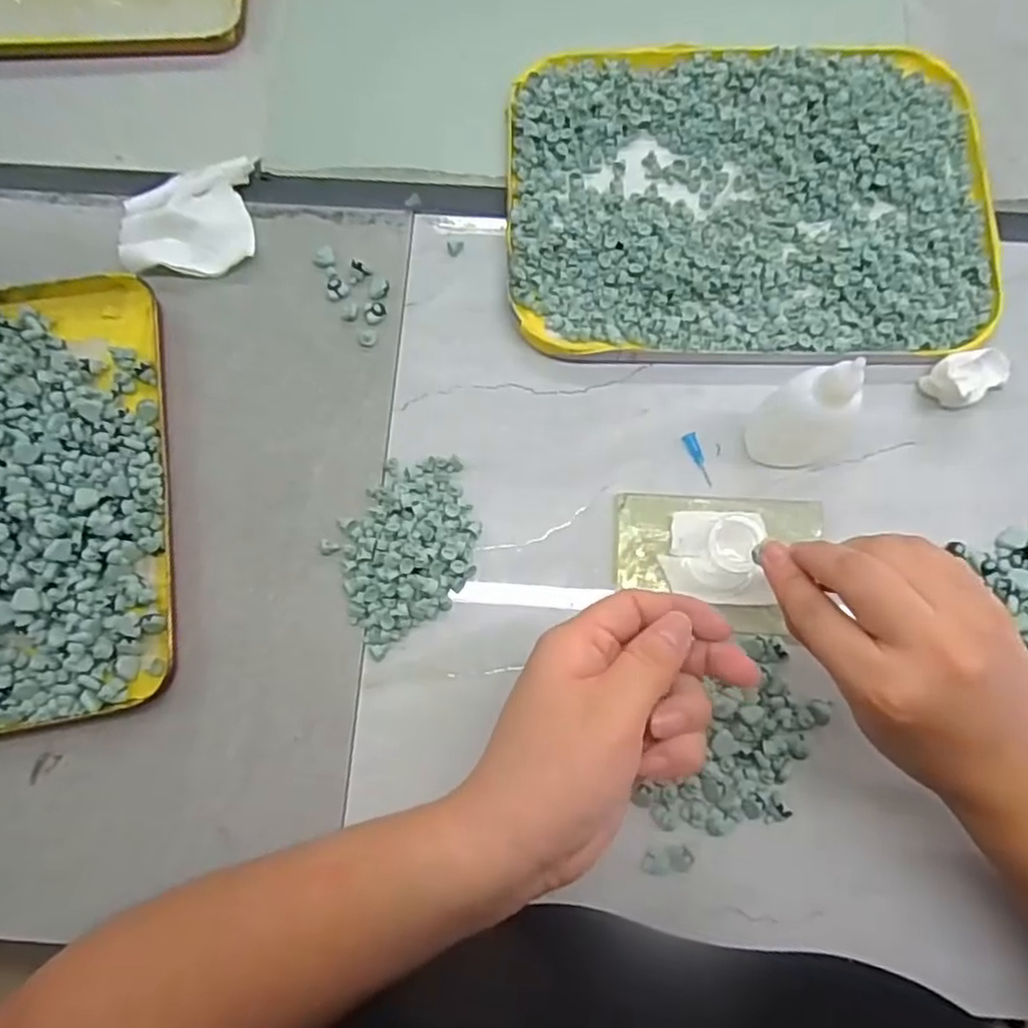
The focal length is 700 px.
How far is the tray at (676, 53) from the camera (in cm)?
40.4
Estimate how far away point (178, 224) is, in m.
0.40
